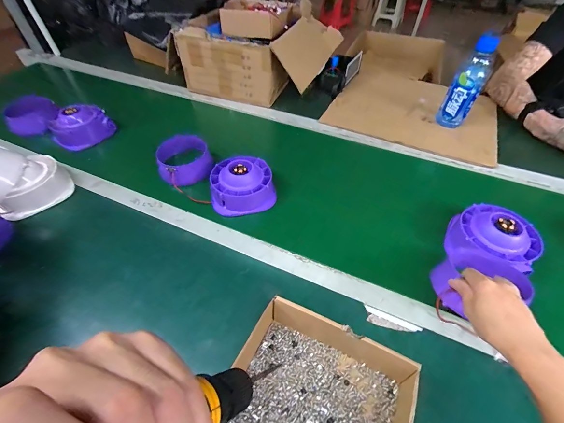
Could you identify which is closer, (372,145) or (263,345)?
(263,345)

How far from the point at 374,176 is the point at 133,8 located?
0.899 m

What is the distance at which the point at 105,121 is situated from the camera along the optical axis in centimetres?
75.3

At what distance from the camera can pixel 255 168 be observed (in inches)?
22.36

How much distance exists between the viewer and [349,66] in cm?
85.3

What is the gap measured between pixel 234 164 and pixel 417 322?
434 mm

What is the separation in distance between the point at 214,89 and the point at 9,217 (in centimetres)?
62.6

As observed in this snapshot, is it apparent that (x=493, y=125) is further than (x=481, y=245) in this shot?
Yes

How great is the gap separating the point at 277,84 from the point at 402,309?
0.699 m

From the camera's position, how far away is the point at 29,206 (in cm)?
59.4

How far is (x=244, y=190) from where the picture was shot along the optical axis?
1.833 ft

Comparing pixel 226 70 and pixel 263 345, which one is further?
pixel 226 70

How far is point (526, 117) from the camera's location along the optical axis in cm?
74.1

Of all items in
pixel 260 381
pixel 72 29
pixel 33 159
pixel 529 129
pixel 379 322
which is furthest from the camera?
pixel 72 29

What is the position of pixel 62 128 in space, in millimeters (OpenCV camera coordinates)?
(-571, -217, 722)

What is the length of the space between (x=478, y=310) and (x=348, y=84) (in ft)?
2.525

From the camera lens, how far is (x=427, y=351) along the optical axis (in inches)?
15.62

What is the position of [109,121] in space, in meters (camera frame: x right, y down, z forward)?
(-0.481, -0.249, 0.772)

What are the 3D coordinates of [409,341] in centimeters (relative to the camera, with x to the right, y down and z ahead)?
(18.8, 19.2, 40.9)

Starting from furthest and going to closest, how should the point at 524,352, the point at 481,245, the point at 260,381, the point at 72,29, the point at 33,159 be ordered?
the point at 72,29
the point at 33,159
the point at 481,245
the point at 260,381
the point at 524,352

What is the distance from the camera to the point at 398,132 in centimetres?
78.0

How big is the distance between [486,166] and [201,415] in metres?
0.778

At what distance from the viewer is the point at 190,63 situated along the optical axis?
0.799 m
